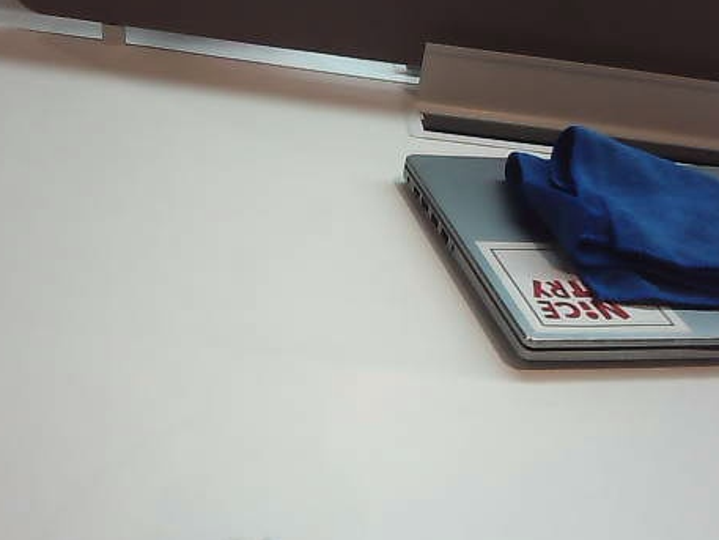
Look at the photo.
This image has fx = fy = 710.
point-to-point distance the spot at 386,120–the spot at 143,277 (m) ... 0.354
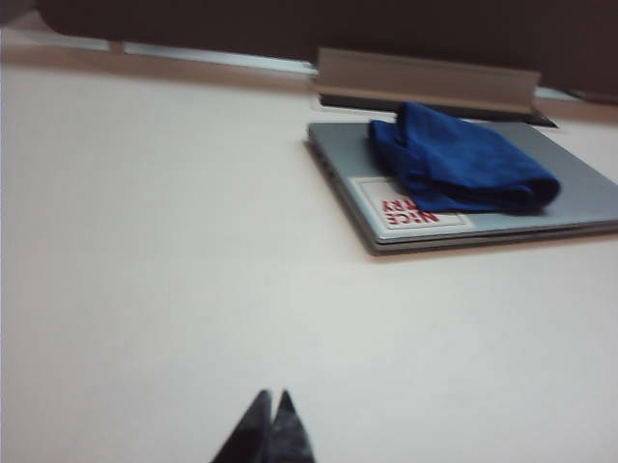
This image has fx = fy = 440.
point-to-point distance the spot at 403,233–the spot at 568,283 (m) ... 0.151
